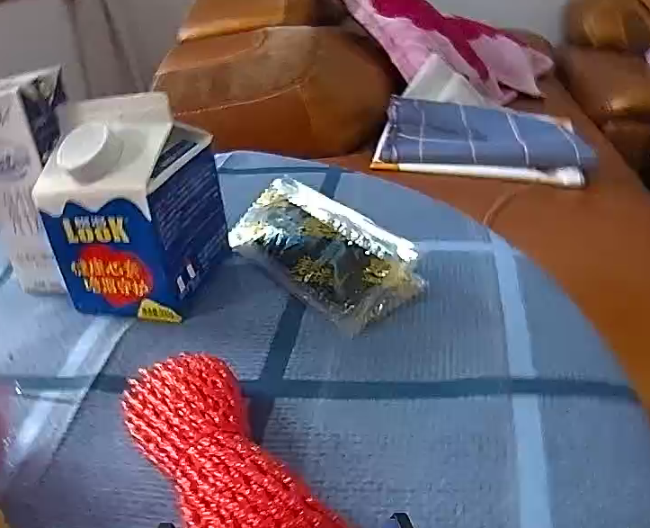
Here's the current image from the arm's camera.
Question: Is the surface at 212,474 less than 40 cm away from where the picture was taken?
Answer: yes

Question: How far from the camera would you say the white milk carton at 4,163 is, in centimeters? Just the number.
Answer: 26.4

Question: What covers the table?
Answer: The table is covered with a blue cloth with a striped check pattern.

Question: distance camera the dark shiny packet at 328,248
Use centimeters. Just the number.
Answer: 28.3

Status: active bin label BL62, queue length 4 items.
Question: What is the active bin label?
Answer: The active bin label is BL62.

Question: What's the depth of the blue carton at 129,236 in this frame, in centimeters? Just the number.
Answer: 25.4

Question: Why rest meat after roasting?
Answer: Resting lets the juices settle so the meat stays moist when it is cut.

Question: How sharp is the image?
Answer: Slightly soft and grainy

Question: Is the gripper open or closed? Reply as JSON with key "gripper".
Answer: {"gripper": "open"}

